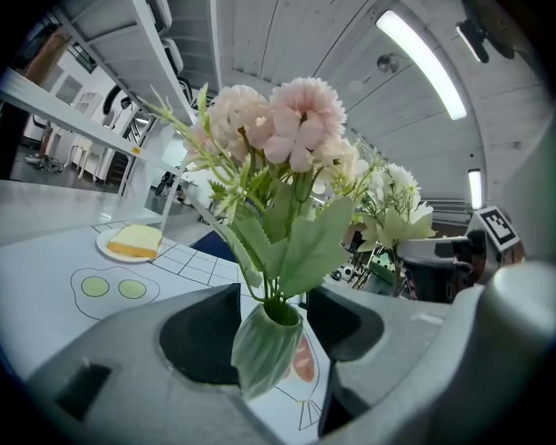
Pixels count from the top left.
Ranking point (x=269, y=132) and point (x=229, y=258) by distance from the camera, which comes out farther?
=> Point (x=229, y=258).
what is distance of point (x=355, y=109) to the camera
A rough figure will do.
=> About 58 in.
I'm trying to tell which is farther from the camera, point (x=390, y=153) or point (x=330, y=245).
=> Point (x=390, y=153).
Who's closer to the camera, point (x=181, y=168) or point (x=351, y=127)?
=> Point (x=181, y=168).
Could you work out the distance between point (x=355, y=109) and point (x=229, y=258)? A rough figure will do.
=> About 98 in.
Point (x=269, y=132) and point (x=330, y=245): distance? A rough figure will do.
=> About 3 in.
